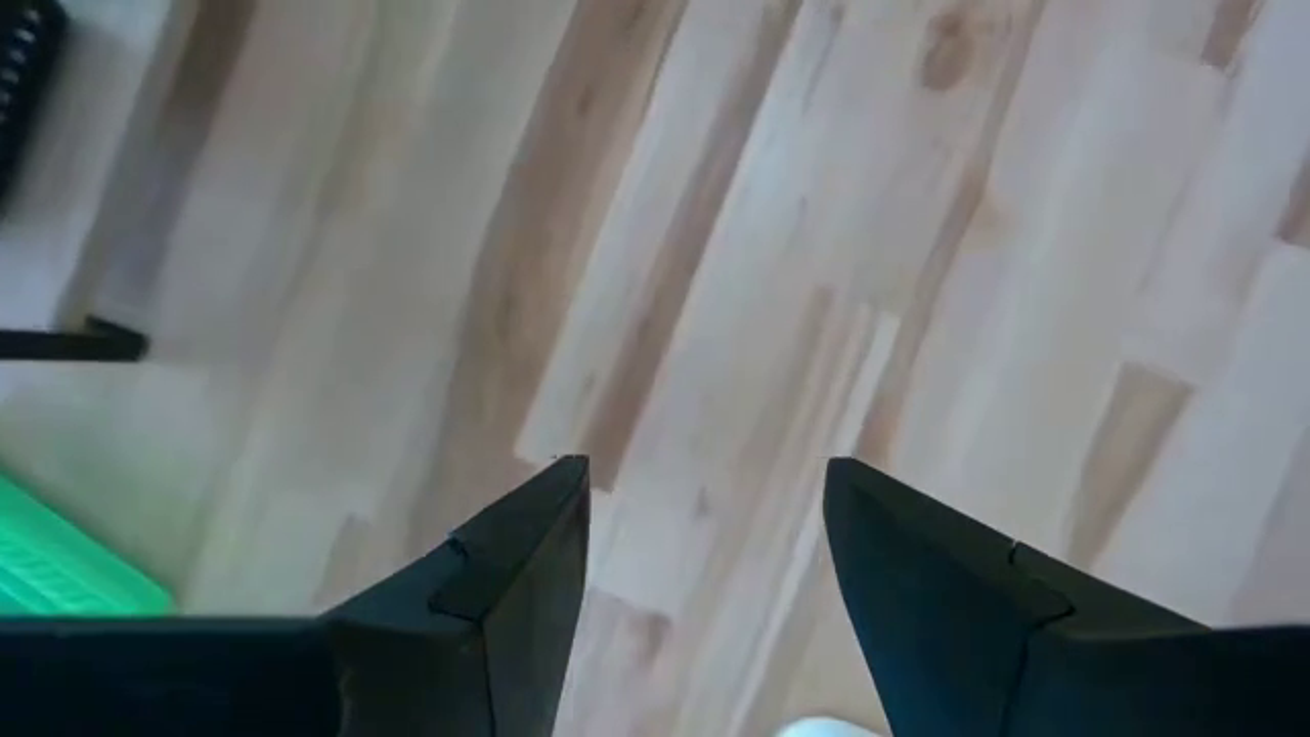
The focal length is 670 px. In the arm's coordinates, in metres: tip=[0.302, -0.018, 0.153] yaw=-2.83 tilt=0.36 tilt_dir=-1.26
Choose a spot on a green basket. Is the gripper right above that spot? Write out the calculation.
Green basket: at (66, 580)
Where the gripper would land: (685, 424)
Gap right in the picture ~ -0.227 m
Gap up in the picture ~ -0.054 m
Picture right, in the arm's axes = (cos(yaw), sin(yaw)) = (cos(-2.83), sin(-2.83)) = (-0.952, -0.307)
Picture up, in the arm's axes = (-sin(yaw), cos(yaw)) = (0.307, -0.952)
Move = gap right * picture right + gap up * picture up = -0.227 * (-0.952, -0.307) + (-0.054) * (0.307, -0.952) = (0.200, 0.121) m
Target = tip + move = (0.302, -0.018) + (0.200, 0.121) = (0.502, 0.103) m
Distance to move = sqrt(0.200**2 + 0.121**2) = 0.234 m
Lined up (within 0.02 m)? 0.234 >= 0.02, so no
